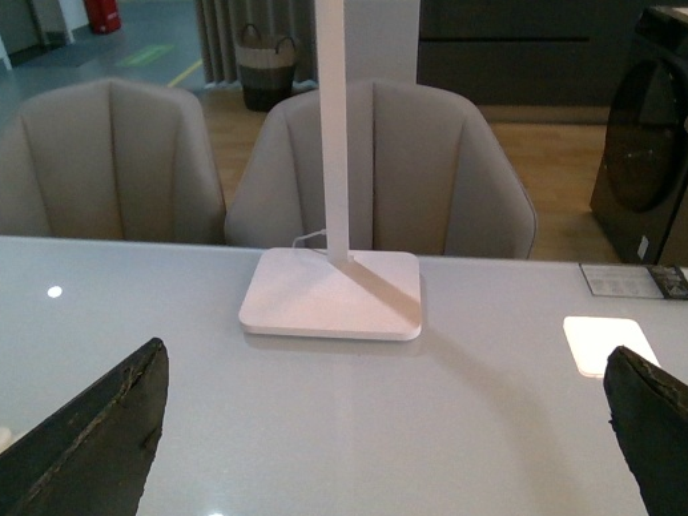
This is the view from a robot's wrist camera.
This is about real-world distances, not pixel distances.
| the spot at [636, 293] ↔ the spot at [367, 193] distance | 0.469 m. |
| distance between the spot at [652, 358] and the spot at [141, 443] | 0.644 m. |
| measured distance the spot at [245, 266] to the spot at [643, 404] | 0.694 m. |
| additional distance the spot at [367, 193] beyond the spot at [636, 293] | 0.282 m. |
